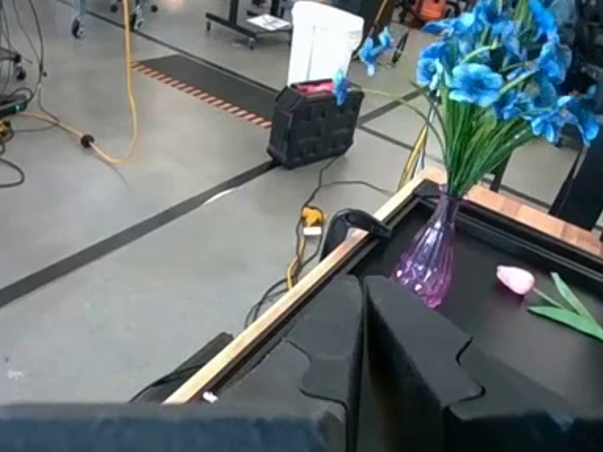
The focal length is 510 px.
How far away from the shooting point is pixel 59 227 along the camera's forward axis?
6.413ft

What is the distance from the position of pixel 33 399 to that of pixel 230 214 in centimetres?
107.0

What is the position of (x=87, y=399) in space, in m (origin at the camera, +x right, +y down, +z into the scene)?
(-0.566, 0.457, 1.378)

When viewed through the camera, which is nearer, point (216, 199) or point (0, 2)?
point (216, 199)

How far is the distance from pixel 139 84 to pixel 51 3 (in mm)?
1748

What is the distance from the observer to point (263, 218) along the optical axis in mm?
2235

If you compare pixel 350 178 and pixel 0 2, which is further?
pixel 0 2

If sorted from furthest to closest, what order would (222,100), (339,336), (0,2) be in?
(0,2) > (222,100) > (339,336)

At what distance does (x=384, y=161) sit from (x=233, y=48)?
1.96 meters

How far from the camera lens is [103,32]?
12.855 feet

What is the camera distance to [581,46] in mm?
447

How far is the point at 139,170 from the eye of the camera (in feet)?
7.85

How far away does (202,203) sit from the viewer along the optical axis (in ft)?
7.38

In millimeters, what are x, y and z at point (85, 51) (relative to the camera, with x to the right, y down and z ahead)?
(-1506, -1224, 3554)

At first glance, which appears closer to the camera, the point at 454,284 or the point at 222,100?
the point at 454,284

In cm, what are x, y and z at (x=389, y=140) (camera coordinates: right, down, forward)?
(55.2, -53.3, 315.8)

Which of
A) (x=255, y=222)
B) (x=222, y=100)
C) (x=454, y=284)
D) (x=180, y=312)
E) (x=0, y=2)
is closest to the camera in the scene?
(x=454, y=284)

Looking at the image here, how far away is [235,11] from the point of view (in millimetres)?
4375

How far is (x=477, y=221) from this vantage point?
2.532 ft

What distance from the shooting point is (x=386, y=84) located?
13.225 ft

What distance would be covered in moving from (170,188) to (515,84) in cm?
202.9

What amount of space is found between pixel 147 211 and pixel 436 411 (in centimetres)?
216.9

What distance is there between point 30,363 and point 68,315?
0.19 metres
